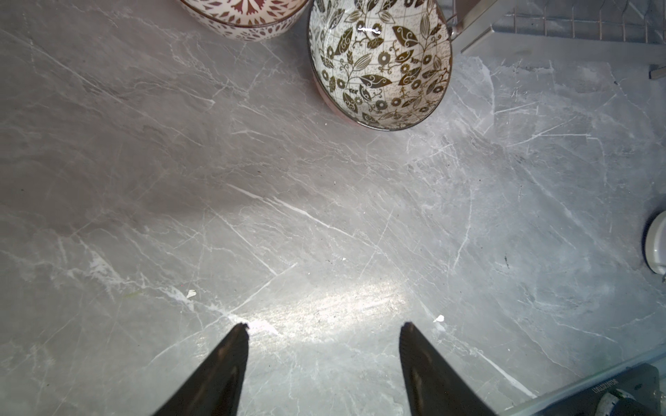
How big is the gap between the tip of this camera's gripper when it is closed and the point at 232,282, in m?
0.135

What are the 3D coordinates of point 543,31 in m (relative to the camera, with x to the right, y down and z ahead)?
(0.264, -0.196, 0.282)

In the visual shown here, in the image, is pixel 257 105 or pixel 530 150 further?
pixel 530 150

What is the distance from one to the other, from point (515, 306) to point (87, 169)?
441mm

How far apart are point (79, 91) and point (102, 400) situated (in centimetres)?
22.4

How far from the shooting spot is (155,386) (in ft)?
0.623

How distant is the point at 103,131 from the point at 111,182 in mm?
37

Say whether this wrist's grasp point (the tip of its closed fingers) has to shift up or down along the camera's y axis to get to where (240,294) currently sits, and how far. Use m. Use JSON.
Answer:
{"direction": "down", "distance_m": 0.024}

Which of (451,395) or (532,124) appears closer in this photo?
(451,395)

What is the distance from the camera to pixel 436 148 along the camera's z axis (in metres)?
0.249

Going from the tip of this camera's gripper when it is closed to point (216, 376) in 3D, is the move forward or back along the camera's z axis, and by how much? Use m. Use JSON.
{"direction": "back", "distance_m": 0.027}

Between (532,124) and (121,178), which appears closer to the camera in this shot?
(121,178)

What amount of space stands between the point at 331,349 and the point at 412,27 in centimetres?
28.4

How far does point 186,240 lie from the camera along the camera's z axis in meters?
0.194

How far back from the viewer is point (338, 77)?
0.210 metres

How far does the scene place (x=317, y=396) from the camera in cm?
22.1

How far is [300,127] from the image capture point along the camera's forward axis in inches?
8.44

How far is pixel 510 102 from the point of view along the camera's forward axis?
27.2cm

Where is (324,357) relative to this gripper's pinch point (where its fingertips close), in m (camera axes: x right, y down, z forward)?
(-0.001, 0.086, 0.127)

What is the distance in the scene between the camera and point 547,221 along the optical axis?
0.287 metres

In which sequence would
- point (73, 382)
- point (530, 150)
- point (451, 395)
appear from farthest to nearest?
point (530, 150) > point (73, 382) > point (451, 395)

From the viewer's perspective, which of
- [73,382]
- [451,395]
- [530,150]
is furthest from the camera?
[530,150]

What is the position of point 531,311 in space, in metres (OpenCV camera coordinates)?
(0.249, 0.122, 0.282)

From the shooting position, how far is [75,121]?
17.6 centimetres

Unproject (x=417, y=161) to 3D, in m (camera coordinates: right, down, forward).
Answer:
(0.096, -0.042, 0.243)

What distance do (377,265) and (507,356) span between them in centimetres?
20.1

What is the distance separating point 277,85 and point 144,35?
4.22 inches
